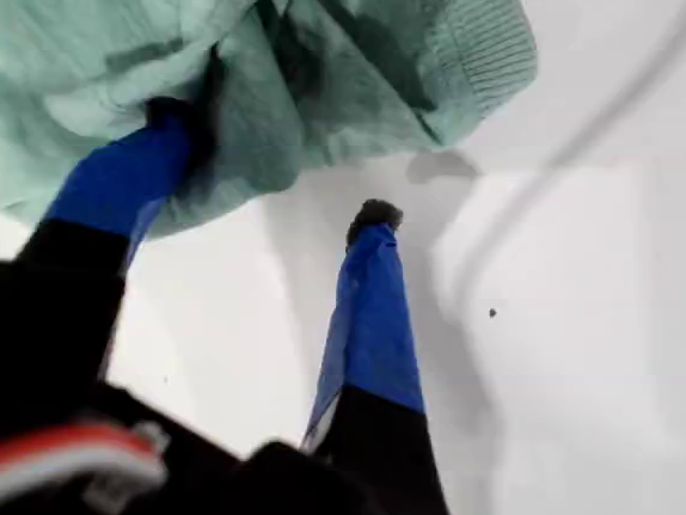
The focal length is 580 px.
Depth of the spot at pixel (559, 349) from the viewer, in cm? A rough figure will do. I'd say 18 cm.
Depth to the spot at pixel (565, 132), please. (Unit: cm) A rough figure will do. Around 15 cm.
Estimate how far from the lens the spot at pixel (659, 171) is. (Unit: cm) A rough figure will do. The depth is 14 cm.
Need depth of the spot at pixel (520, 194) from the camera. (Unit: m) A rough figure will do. Estimated at 0.16 m.
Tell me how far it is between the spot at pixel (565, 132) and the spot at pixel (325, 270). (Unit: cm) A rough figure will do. Best guess: 8 cm.
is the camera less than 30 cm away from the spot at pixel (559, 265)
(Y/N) Y
